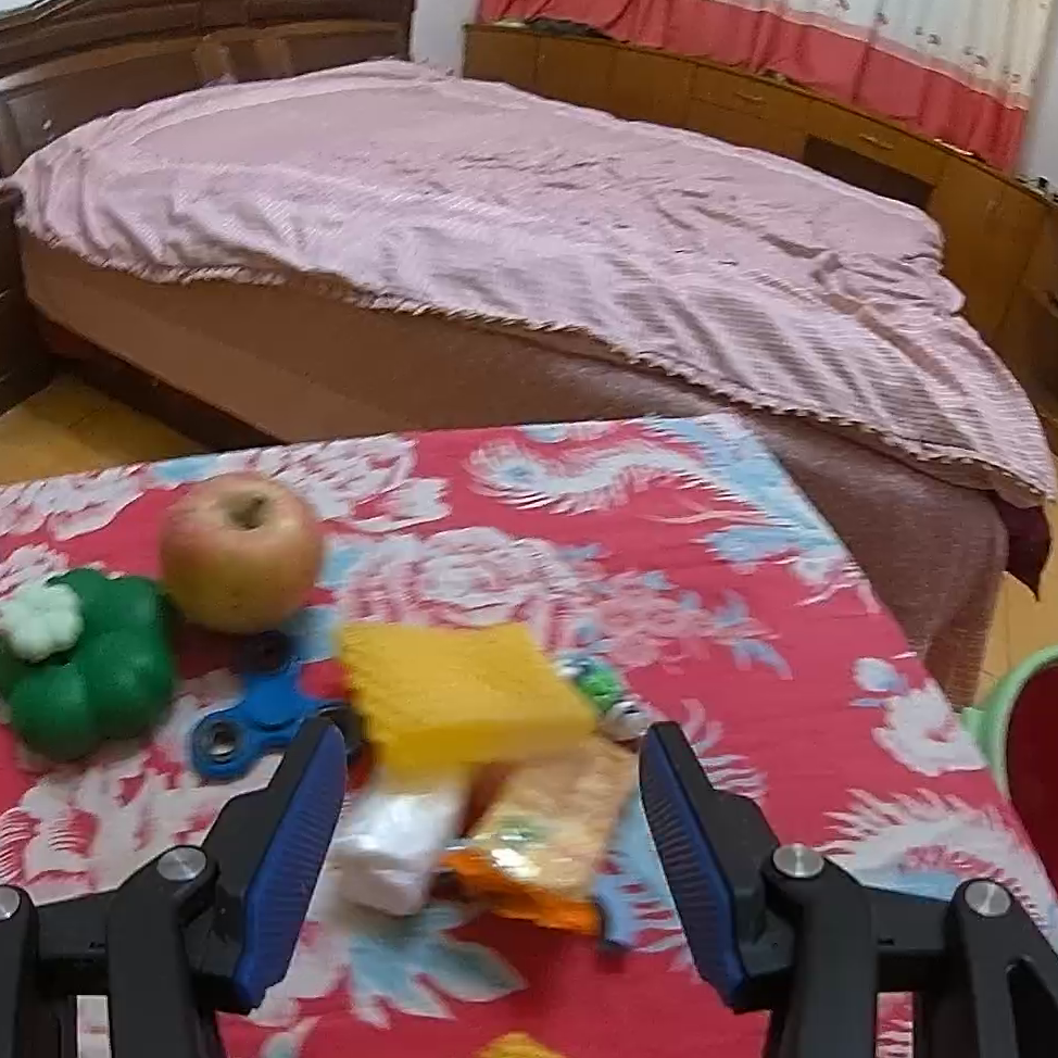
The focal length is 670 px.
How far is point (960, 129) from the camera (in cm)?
197.3
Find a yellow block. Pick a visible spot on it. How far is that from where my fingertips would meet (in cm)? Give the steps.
Where the fingertips would meet: at (498, 737), depth ≈ 13.1 cm
Yellow block: at (444, 698), depth ≈ 22.7 cm
Ahead = object depth - fingertip depth = 22.7 - 13.1 = 9.6 cm
Right of the fingertips ≈ -1.9 cm
Down from the fingertips ≈ 1.2 cm
Total distance = √(ahead² + right² + down²) = √(9.6² + (-1.9)² + 1.2²) = 9.9 cm
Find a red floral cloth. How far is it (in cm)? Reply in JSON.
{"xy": [662, 546], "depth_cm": 35.6}
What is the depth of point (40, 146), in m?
1.127
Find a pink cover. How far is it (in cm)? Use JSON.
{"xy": [831, 302], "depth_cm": 77.4}
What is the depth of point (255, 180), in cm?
96.0
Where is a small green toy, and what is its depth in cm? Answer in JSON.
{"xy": [83, 669], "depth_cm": 23.3}
